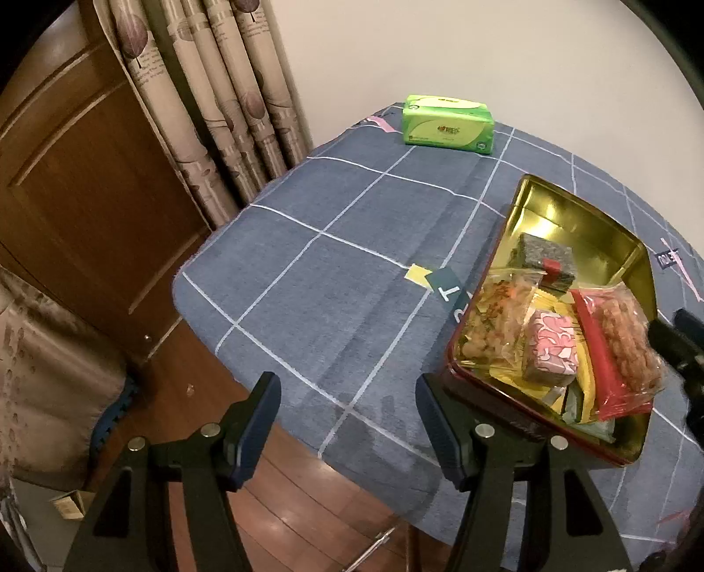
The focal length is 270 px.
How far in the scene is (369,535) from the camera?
48.3 centimetres

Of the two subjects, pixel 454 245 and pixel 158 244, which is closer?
pixel 454 245

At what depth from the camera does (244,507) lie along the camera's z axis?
0.547 meters

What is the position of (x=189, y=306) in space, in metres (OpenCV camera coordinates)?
(-0.165, 0.003, 0.249)

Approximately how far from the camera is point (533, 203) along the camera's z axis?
235mm

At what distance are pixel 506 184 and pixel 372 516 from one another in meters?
0.724

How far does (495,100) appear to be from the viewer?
1.139 ft

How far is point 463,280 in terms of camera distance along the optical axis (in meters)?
0.214

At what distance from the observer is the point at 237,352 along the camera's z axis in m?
0.213

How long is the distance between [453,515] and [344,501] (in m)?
0.549

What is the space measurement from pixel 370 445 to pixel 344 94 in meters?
0.738

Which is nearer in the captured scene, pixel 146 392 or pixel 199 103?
pixel 199 103

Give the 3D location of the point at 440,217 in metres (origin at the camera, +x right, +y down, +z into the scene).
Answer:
(0.096, -0.089, 0.257)

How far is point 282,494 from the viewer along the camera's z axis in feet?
1.852

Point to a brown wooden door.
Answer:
[84,211]

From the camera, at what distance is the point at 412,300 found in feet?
0.697

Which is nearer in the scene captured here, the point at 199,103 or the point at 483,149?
the point at 483,149

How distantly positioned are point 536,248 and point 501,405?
0.146m
